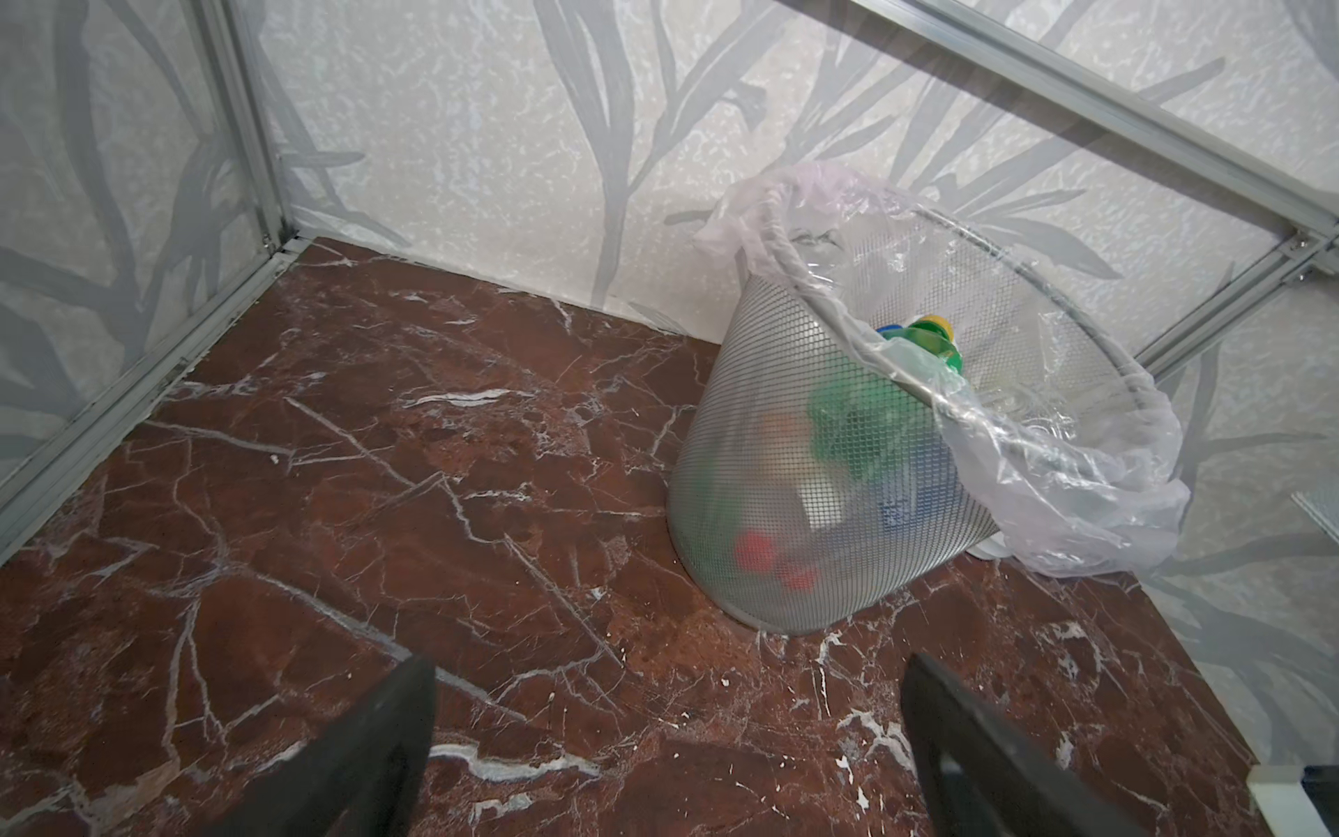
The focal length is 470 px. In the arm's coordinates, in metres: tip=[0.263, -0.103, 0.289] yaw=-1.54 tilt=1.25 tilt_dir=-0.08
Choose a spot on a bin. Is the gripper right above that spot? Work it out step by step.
Bin: pixel (761, 434)
Going straight down, the gripper lands at: (513, 835)
Gap right in the picture ≈ 0.106 m
Gap up in the picture ≈ 0.185 m
Picture right, in the arm's axes = (cos(yaw), sin(yaw)) = (cos(-1.54), sin(-1.54)) = (0.031, -1.000)
Picture up, in the arm's axes = (-sin(yaw), cos(yaw)) = (1.000, 0.031)
Move = gap right × picture right + gap up × picture up = 0.106 × (0.031, -1.000) + 0.185 × (1.000, 0.031) = (0.188, -0.100) m
New position = tip + move = (0.263, -0.103) + (0.188, -0.100) = (0.451, -0.203) m
Length of the move = √(0.188² + (-0.100)²) = 0.213 m
Lined up (within 0.02 m)? 0.213 ≥ 0.02, so no
